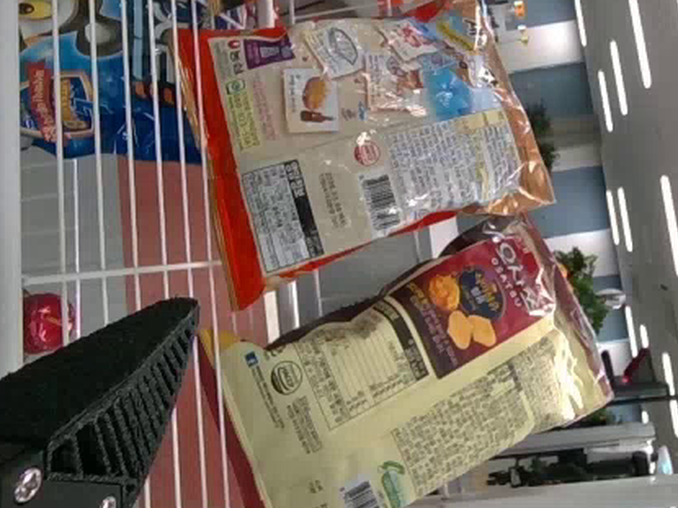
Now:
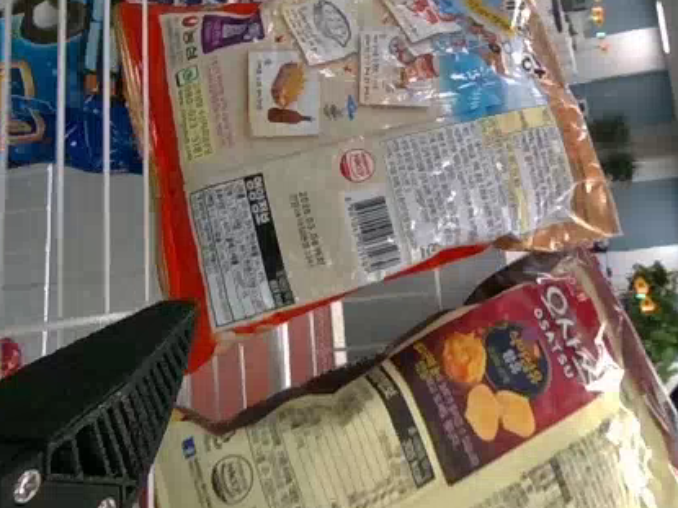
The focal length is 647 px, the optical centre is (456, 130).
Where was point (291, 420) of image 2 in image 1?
[324, 337]
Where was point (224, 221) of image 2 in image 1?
[270, 194]
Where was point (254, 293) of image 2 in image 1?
[294, 247]
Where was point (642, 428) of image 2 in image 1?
[570, 345]
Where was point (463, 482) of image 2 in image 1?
[447, 377]
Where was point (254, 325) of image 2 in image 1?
[293, 271]
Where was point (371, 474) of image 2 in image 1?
[384, 371]
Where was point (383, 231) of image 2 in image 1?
[387, 200]
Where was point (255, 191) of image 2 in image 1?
[293, 173]
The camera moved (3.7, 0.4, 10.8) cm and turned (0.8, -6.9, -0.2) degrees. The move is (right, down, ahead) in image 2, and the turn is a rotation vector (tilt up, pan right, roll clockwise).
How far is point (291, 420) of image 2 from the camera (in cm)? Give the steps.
Match in image 1: (324, 337)
Lens distortion: small
Without the rotation = (324, 337) rotated by (-0.8, 6.9, 0.2) degrees = (402, 343)
Shift in x = 402 - 291 = 111 px
Pixels from centre = 402 - 456 = -54 px
Depth = (focal length · move right - pixels from centre · move ahead) / shift = (647 · 3.7 - (-54) · 10.8) / 111 = (2393.9 - (-583.2)) / 111 = 2977.1 / 111 = 26.8 cm
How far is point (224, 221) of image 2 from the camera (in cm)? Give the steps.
Match in image 1: (270, 194)
Lens distortion: small
Without the rotation = (270, 194) rotated by (-0.8, 6.9, 0.2) degrees = (351, 201)
Shift in x = 351 - 224 = 127 px
Pixels from centre = 351 - 456 = -105 px
Depth = (focal length · move right - pixels from centre · move ahead) / shift = (647 · 3.7 - (-105) · 10.8) / 127 = (2393.9 - (-1134)) / 127 = 3527.9 / 127 = 27.8 cm
